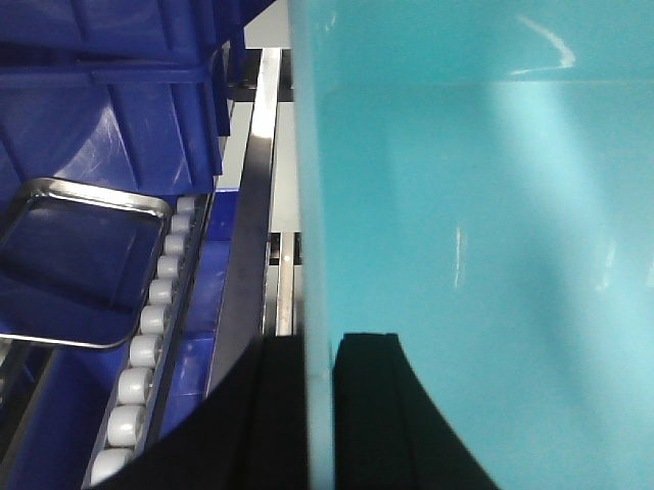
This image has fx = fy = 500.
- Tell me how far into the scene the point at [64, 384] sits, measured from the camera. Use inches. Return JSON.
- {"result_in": 33.6}
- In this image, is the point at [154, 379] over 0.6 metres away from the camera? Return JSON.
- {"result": false}
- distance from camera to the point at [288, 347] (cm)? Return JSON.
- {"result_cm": 9.9}
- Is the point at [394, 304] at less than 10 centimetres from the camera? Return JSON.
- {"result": false}
